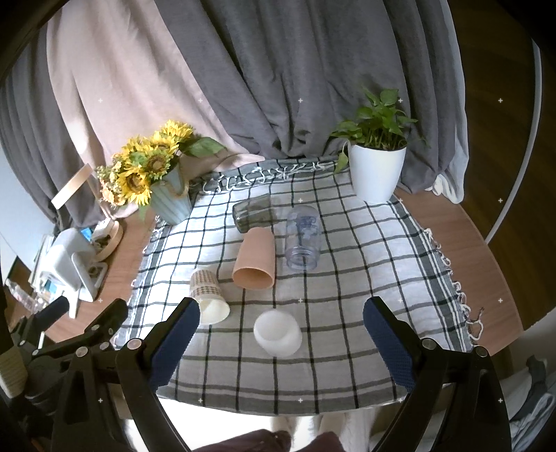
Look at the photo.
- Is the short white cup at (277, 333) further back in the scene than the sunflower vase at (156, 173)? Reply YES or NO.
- NO
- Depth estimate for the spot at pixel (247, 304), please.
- approximately 14.9 in
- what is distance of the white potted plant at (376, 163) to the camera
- approximately 15.9 in
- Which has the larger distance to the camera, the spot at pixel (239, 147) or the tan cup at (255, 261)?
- the spot at pixel (239, 147)
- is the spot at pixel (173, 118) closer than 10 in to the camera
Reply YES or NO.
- NO
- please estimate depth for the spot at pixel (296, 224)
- approximately 15.7 in
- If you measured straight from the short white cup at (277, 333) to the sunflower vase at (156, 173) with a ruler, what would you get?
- approximately 15.6 in
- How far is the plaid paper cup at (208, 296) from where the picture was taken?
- approximately 12.9 in
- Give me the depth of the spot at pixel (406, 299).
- approximately 12.7 in
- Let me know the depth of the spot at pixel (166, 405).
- approximately 10.0 in
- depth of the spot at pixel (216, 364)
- approximately 12.0 in
